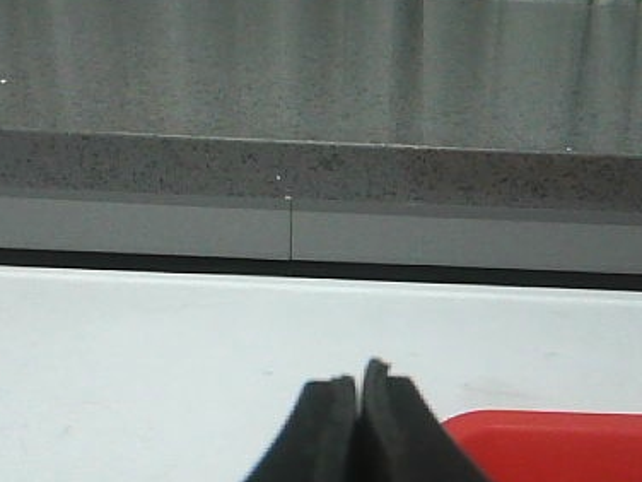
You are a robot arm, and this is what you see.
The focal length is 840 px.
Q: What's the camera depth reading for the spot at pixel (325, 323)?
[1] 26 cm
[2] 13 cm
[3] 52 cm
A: 3
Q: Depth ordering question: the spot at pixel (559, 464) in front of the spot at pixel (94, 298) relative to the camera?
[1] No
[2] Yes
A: 2
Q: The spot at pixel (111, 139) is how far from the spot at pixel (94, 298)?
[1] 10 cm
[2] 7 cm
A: 1
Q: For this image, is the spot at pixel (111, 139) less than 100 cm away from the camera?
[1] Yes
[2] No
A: 1
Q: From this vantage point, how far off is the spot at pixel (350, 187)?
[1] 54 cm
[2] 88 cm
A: 1
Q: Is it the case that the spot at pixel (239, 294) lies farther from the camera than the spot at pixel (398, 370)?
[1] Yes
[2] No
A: 1
